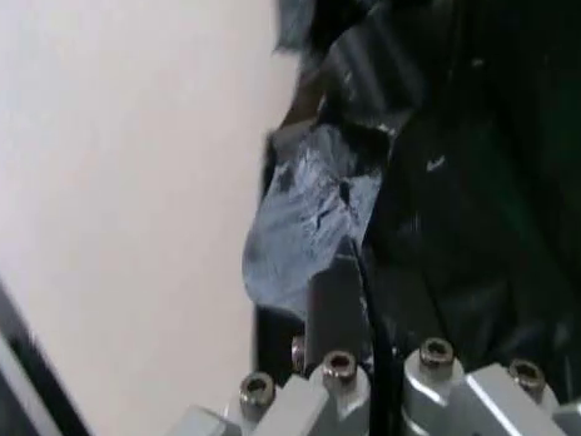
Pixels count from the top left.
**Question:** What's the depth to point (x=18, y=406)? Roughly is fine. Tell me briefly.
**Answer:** The distance between the lens and point (x=18, y=406) is 0.93 m.

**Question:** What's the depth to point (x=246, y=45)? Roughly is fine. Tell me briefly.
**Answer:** The distance between the lens and point (x=246, y=45) is 0.28 m.

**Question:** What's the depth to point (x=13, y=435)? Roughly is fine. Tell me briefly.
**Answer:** The distance between the lens and point (x=13, y=435) is 0.91 m.

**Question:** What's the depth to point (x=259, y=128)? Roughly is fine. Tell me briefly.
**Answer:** The distance between the lens and point (x=259, y=128) is 0.30 m.

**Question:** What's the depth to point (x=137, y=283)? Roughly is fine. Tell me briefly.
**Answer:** The distance between the lens and point (x=137, y=283) is 0.44 m.

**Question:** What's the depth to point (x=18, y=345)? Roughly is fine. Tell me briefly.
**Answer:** The distance between the lens and point (x=18, y=345) is 0.97 m.

